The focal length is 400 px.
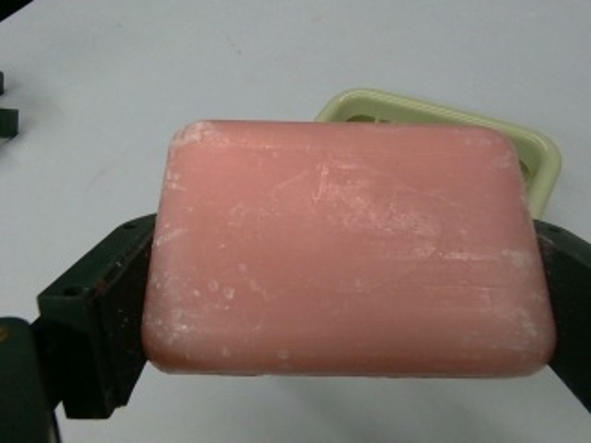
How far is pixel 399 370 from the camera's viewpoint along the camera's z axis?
0.228 feet

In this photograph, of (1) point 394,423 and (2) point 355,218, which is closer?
(2) point 355,218

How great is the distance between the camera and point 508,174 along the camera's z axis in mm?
81

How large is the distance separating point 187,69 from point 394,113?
198mm

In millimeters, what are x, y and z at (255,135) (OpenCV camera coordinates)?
(-8, -18, 84)

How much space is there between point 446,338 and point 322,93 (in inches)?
9.58

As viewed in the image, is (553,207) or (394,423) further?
(553,207)

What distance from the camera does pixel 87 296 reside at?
0.064 meters

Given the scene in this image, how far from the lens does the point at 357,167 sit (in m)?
0.081

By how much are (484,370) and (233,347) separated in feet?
0.143

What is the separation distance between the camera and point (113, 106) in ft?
1.090

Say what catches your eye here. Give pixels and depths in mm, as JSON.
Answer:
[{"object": "pink soap bar", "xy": [346, 251], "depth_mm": 74}]

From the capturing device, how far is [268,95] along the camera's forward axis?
29.6 cm

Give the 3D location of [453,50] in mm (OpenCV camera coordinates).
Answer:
(111, -120, 278)

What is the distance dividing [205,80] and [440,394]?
10.92 inches

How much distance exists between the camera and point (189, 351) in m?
0.069

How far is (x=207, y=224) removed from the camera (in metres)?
0.076

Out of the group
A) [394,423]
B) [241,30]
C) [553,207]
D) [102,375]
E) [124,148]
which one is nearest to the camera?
[102,375]
